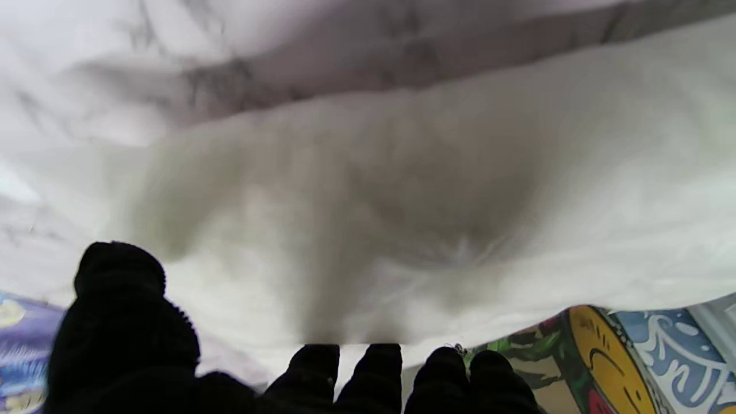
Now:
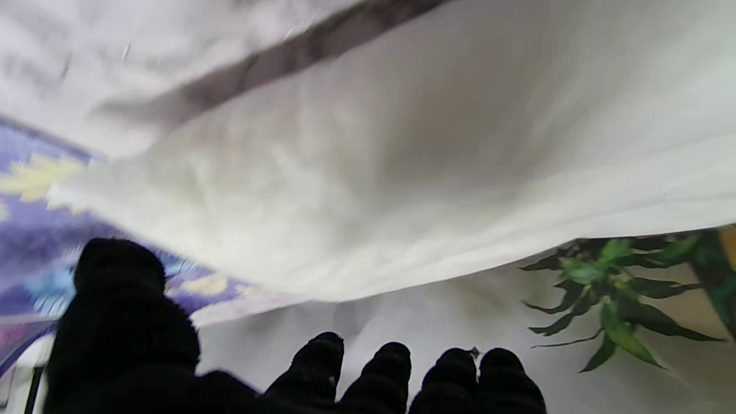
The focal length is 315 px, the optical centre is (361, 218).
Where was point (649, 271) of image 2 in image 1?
[524, 363]
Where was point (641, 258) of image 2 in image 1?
[518, 352]
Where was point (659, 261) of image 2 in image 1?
[531, 355]
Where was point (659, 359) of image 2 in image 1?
out of view
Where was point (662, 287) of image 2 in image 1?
[535, 379]
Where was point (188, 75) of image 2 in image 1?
[87, 240]
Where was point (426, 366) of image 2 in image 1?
out of view
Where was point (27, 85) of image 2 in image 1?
out of view
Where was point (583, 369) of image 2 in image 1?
out of view
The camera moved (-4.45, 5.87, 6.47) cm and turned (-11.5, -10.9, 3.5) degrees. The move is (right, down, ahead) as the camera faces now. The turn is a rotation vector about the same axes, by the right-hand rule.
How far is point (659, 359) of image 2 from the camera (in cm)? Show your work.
Match in image 1: out of view, so can't triangulate
Depth ≈ 55.3 cm
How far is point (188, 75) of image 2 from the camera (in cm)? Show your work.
Match in image 1: (87, 240)
Lens distortion: small
Corrected for the turn = (87, 240) rotated by (11.5, 10.9, -3.5) degrees = (178, 191)
Disparity in y = 191 - 75 = 116 px
Pixels from centre = 191 - 218 = -27 px
Depth = (focal length · move down - pixels from centre · move ahead) / disparity = (315 · 5.87 - (-27) · 6.47) / 116 = (1849.05 - (-174.69)) / 116 = 2023.74 / 116 = 17.4 cm
